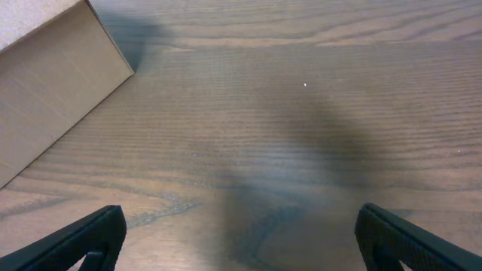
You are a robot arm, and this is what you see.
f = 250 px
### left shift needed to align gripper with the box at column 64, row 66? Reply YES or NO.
YES

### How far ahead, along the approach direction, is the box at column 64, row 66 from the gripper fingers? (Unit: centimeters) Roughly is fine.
about 15 centimeters

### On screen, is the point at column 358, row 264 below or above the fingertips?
below

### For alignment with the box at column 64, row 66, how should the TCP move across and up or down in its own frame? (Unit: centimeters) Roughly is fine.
15 centimeters left, 4 centimeters up

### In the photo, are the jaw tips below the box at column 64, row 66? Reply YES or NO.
YES

